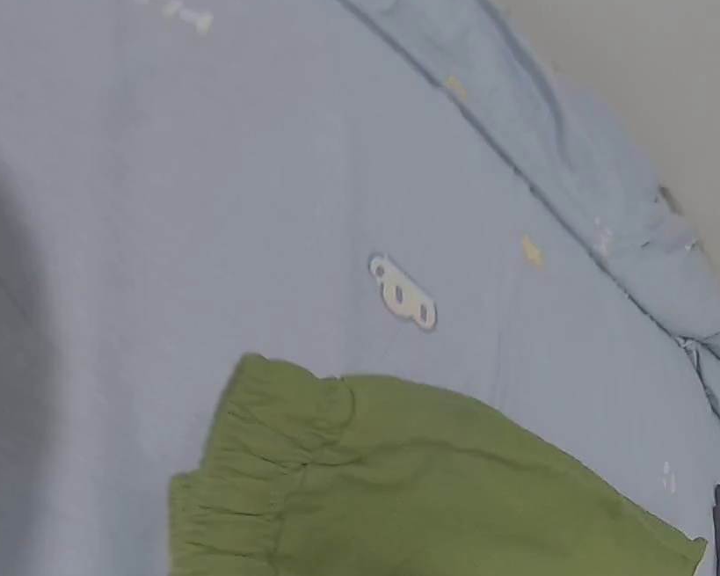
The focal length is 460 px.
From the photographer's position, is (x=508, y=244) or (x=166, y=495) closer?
(x=166, y=495)

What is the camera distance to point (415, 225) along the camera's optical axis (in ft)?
0.989

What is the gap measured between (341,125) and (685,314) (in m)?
0.609

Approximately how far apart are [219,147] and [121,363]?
4.96 inches

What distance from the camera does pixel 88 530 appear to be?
0.374 ft

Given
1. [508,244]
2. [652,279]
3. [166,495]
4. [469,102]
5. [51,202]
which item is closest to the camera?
[166,495]

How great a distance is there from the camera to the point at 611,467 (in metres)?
0.333

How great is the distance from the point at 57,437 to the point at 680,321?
0.769 m

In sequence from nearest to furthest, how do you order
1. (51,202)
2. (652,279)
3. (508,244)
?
(51,202) → (508,244) → (652,279)

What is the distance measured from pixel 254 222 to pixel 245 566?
0.152 meters

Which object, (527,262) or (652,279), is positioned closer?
(527,262)

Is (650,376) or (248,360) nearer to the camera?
(248,360)

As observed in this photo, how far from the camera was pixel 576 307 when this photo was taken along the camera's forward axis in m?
0.418

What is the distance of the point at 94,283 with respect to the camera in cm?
15.8

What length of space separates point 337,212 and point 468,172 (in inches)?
6.99

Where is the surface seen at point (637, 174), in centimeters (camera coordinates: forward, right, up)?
(68.0, 43.6, 20.4)

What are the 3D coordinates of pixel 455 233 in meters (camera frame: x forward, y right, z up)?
(0.329, 0.067, 0.040)

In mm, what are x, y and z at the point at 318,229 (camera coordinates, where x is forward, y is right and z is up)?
(243, -21, 31)

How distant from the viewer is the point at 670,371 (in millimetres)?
565

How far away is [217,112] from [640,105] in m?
1.499

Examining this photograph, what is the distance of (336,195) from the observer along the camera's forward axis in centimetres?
26.6

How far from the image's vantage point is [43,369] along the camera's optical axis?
0.432ft

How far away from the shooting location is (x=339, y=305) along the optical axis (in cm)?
22.6
